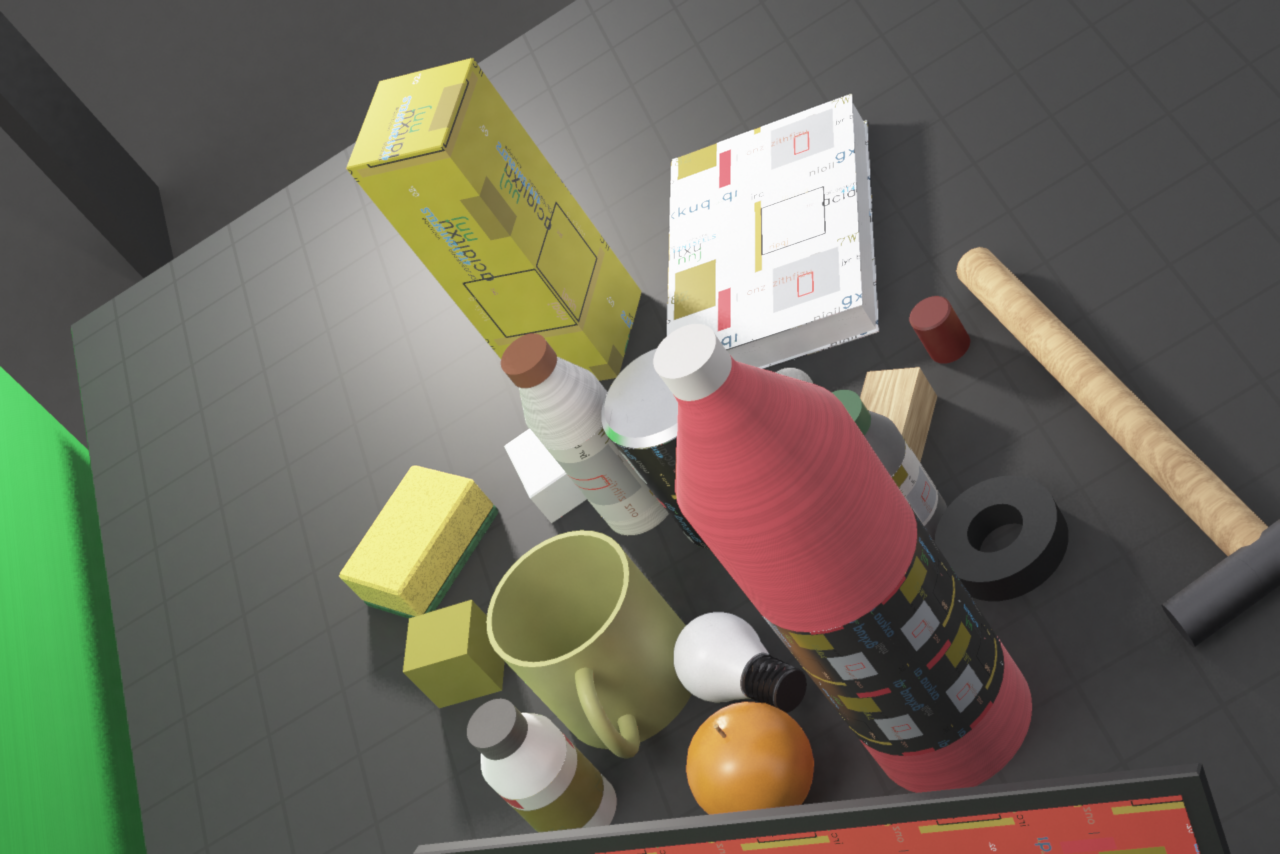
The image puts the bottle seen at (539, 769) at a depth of 1.20 meters.
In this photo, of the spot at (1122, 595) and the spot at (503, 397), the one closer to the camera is the spot at (1122, 595).
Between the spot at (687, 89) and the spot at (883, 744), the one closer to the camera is the spot at (883, 744).
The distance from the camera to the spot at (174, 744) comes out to 1.46 meters.
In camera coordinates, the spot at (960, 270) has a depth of 1.36 meters.
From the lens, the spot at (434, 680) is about 1.35 meters away.
